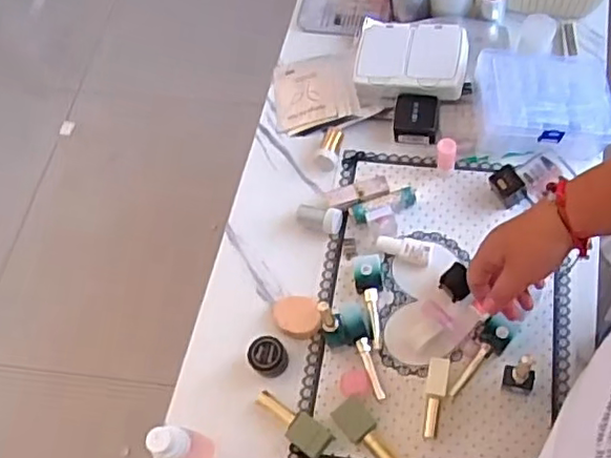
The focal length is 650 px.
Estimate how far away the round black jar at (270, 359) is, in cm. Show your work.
Endpoints: (268, 335), (268, 378)
Real span ≈ 4.7 cm
Span in pixels = 378 − 335 = 43 px
Distance = focal length × real span / span in pixels = 650 × 4.7 / 43 = 71.0 cm
